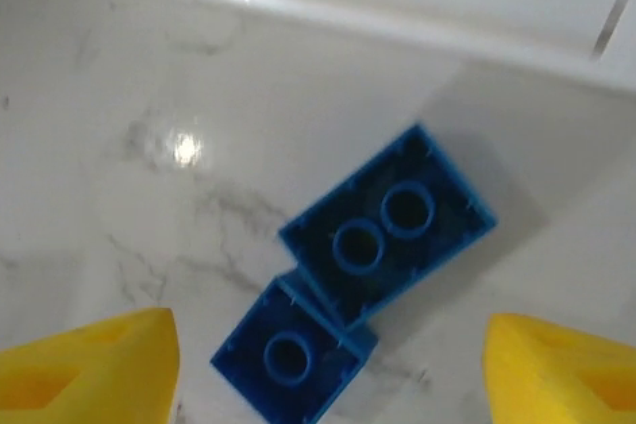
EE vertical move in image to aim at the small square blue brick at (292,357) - Down
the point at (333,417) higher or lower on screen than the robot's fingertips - Lower
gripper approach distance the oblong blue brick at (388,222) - 4 cm
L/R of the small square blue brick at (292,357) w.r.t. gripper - Left
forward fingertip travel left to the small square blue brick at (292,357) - 4 cm
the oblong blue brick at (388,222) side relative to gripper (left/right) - Right
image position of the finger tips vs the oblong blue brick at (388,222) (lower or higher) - Lower
